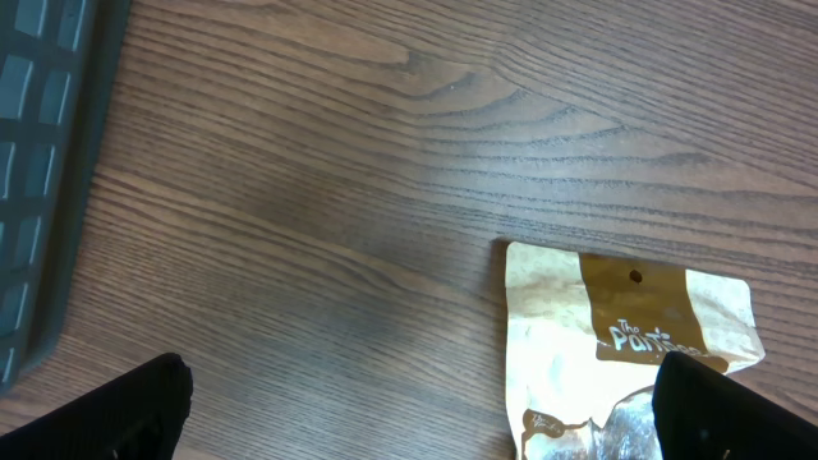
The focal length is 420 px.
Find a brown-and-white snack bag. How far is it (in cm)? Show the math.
Pixel: (606, 312)
Edge pixels: (506, 351), (763, 351)
Span in the image = 763 - 506 = 257 px
Real span ≈ 15.2 cm
Distance from the camera = focal length * real span / span in the image = 420 * 15.2 / 257 = 24.8 cm
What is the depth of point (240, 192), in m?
0.253
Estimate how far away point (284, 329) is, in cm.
26.3
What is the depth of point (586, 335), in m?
0.237
